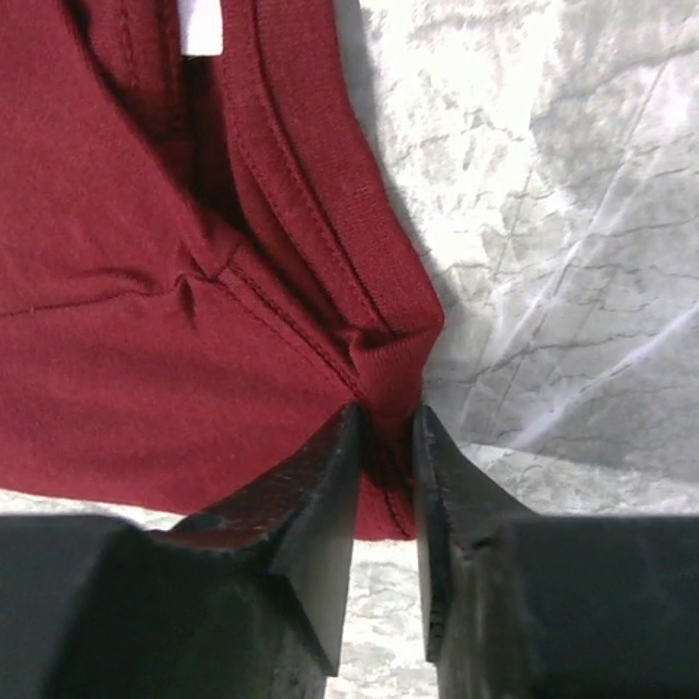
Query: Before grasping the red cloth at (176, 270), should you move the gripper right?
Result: no
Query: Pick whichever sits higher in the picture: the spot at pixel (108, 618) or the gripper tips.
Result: the gripper tips
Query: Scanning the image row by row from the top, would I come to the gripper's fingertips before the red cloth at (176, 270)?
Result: no
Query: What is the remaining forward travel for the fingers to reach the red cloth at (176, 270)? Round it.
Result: roughly 2 centimetres
